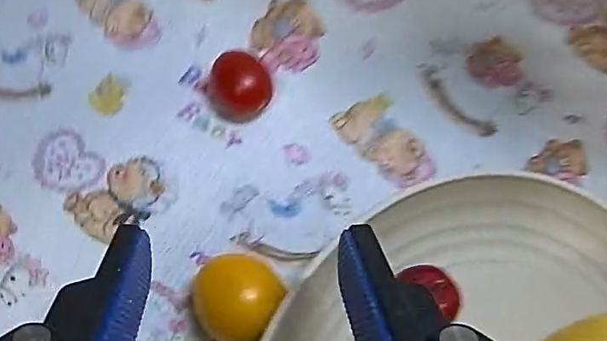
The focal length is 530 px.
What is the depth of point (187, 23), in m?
0.231
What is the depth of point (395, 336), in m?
0.079
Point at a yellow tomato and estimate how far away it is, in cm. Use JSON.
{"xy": [235, 302], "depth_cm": 14.6}
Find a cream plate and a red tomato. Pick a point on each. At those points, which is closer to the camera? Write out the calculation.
Cream plate: pixel (527, 219), depth ≈ 18.1 cm
Red tomato: pixel (240, 85), depth ≈ 20.2 cm
Comparison: 18.1 < 20.2
Closer: cream plate
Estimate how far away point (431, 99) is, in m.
0.209
